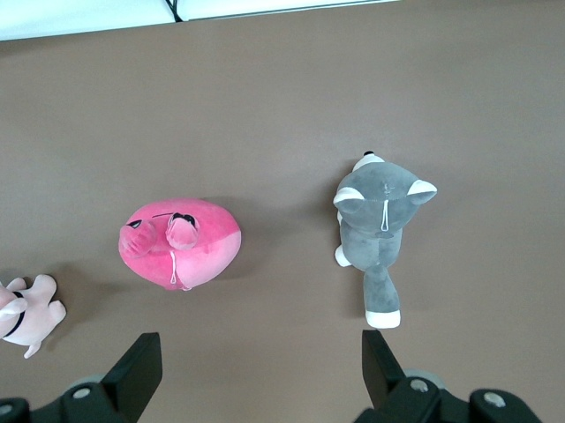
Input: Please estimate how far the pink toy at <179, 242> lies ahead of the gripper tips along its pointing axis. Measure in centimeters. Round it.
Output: 28 cm
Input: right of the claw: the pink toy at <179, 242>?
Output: No
